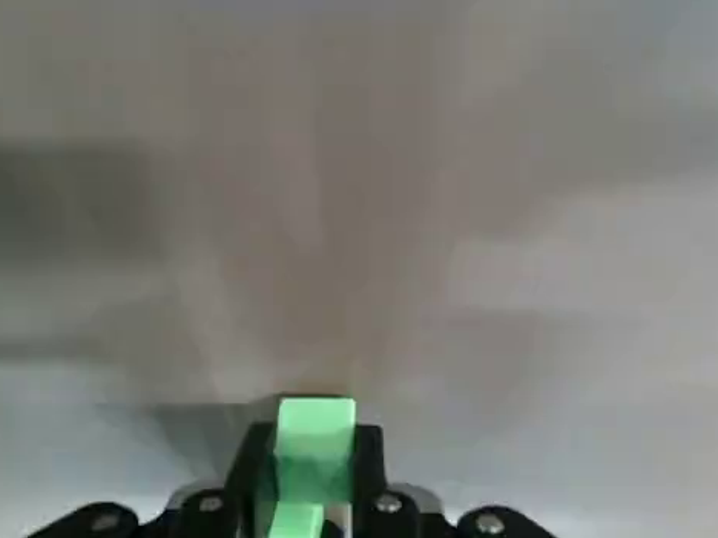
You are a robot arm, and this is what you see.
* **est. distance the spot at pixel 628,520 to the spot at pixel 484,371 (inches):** 3
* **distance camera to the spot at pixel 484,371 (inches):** 6
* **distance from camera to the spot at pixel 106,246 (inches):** 6
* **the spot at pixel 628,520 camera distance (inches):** 7
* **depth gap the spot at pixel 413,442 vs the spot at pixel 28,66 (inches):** 2
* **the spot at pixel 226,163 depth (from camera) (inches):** 5
